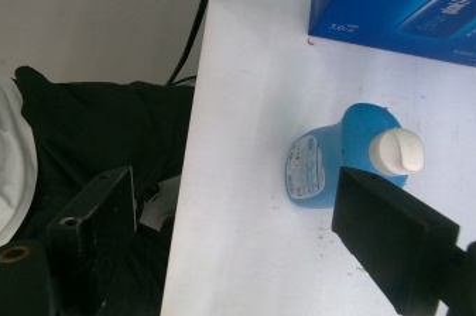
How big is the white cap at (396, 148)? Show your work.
True size ≈ 3.1 cm
Edges: (396, 129), (396, 174)
Size in pixels = 174 - 129 = 45 px
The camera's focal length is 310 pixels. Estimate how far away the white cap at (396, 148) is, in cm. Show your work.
Depth = focal length * true size / size in pixels = 310 * 3.1 / 45 = 21.4 cm
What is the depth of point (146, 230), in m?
0.52
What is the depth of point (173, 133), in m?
0.52
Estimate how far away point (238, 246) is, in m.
0.38
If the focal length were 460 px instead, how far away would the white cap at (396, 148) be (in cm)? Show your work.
Depth = focal length * true size / size in pixels = 460 * 3.1 / 45 = 31.7 cm
